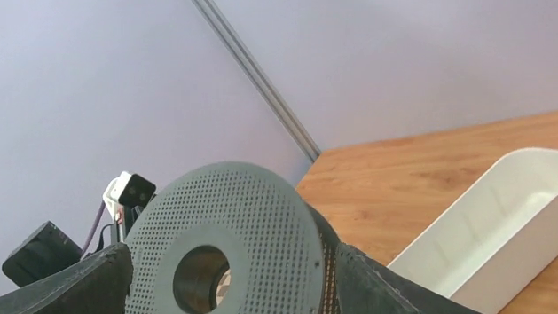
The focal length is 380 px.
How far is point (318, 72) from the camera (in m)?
0.871
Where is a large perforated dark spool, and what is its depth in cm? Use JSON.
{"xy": [235, 289], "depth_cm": 27.1}
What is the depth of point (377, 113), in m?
0.856
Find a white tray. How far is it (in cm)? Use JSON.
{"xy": [510, 218], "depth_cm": 52.4}
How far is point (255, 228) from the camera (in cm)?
27.9
